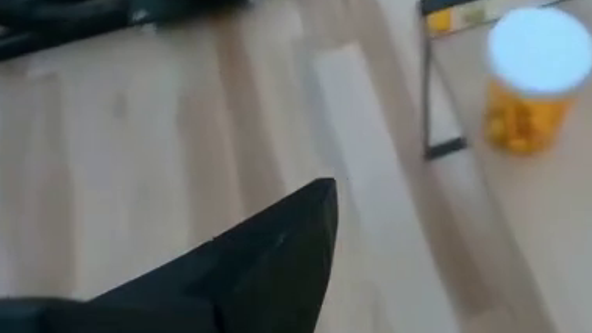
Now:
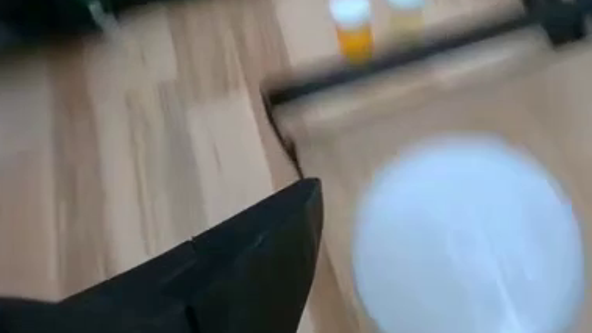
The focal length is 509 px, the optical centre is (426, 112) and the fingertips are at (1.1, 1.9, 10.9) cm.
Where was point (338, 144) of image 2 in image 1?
[439, 51]
